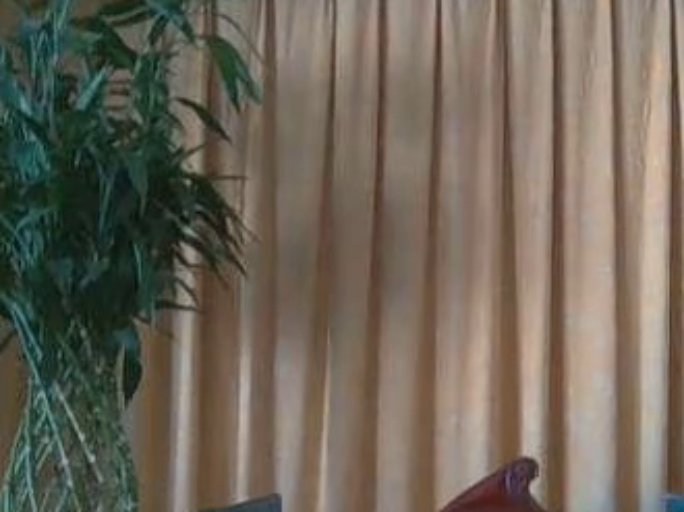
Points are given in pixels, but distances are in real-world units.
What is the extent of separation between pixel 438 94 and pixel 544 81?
0.320 meters

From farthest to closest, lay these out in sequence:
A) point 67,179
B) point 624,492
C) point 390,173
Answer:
point 390,173
point 624,492
point 67,179

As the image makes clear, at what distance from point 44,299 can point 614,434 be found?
1.527 m

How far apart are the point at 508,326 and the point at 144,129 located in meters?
1.143

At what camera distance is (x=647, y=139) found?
2.347m

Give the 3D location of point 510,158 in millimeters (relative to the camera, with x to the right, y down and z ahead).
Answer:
(509, -291, 2438)

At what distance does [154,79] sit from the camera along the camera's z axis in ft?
6.577

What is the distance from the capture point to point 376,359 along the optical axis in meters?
2.448

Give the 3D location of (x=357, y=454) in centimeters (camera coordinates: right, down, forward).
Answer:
(4.8, 60.0, 242.7)

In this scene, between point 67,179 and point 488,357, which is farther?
point 488,357

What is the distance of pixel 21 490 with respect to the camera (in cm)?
182.4

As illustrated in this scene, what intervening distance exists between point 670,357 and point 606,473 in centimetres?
38.3

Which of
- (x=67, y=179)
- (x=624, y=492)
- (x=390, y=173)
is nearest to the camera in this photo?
(x=67, y=179)

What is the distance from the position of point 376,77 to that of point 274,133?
35.8 cm

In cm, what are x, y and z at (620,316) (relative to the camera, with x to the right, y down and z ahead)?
(80.9, 17.3, 229.2)

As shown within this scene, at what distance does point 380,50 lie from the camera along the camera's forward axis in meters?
2.569

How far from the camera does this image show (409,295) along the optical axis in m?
2.449

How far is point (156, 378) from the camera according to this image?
257.2 cm

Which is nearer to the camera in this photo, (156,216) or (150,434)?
(156,216)

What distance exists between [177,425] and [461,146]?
121.1cm

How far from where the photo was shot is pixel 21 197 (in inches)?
70.95

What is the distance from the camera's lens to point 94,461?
5.952ft
